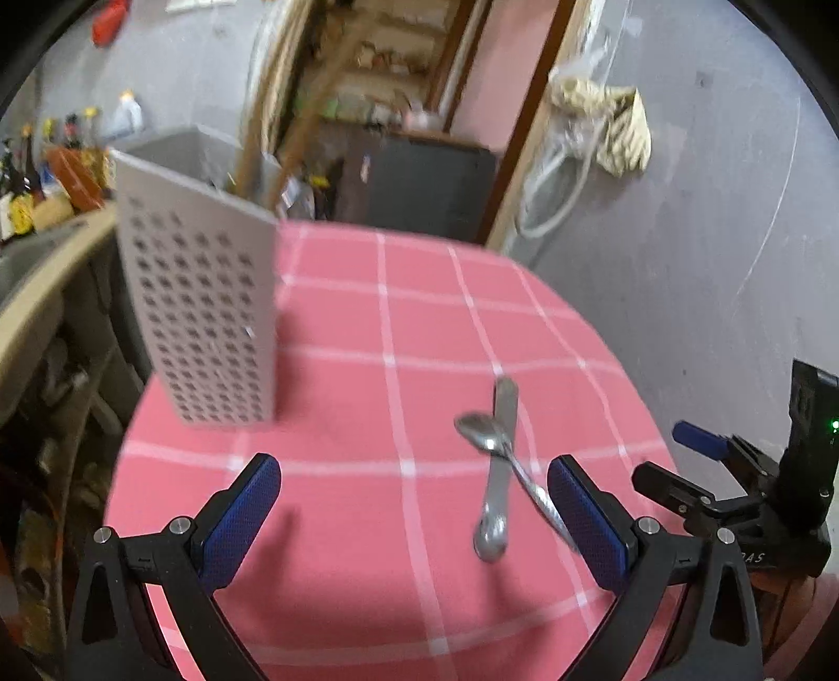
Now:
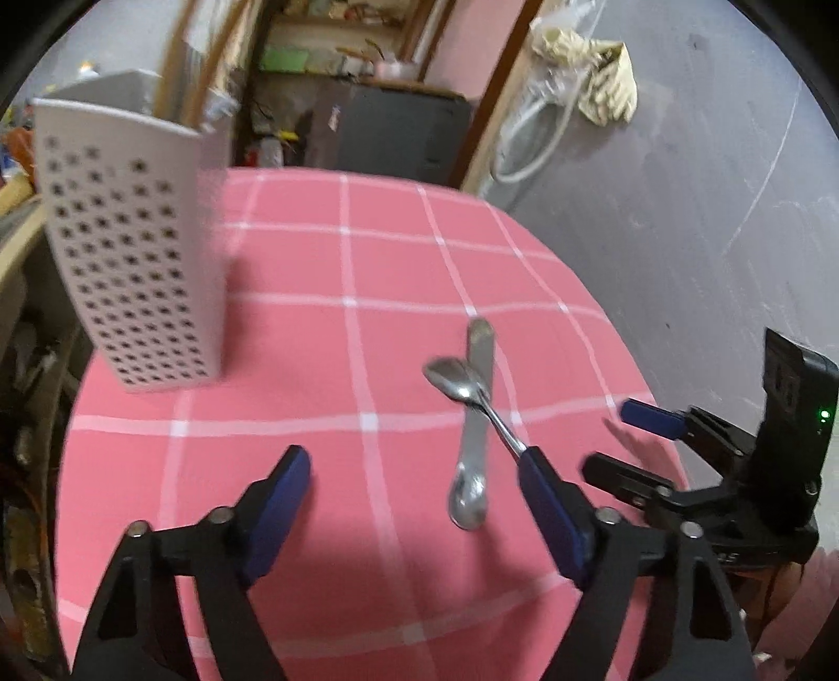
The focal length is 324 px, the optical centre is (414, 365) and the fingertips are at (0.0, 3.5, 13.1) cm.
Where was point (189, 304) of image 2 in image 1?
[256, 359]
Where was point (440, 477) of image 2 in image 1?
[468, 517]
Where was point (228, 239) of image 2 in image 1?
[277, 295]
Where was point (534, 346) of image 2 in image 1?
[554, 401]
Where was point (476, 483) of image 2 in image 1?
[499, 522]
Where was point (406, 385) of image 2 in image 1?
[440, 436]
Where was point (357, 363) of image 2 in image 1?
[397, 415]
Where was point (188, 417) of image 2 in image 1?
[244, 455]
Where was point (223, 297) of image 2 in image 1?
[274, 350]
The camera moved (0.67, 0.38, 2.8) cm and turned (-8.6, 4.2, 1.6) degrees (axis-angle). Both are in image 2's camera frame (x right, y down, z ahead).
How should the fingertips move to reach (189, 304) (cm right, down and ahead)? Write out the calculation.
Match in image 1: (256, 359)
Lens distortion: too large to triangulate
Depth by eye: about 11.3 cm
Right of the camera: about -9.7 cm
Down from the camera: about -2.6 cm
Offset = (right, down, depth) - fingertips = (-9.7, -2.6, 11.3) - (0.0, 3.5, 13.1) = (-9.7, -6.1, -1.8) cm
Between the fingers? no
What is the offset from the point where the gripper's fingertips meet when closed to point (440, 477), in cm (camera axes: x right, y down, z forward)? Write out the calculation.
Match in image 1: (468, 517)
Lens distortion: too large to triangulate
Depth by eye: about 16.3 cm
Right of the camera: about 1.4 cm
Down from the camera: about 5.9 cm
Offset = (right, down, depth) - fingertips = (1.4, 5.9, 16.3) - (0.0, 3.5, 13.1) = (1.4, 2.4, 3.2) cm
Between the fingers? no
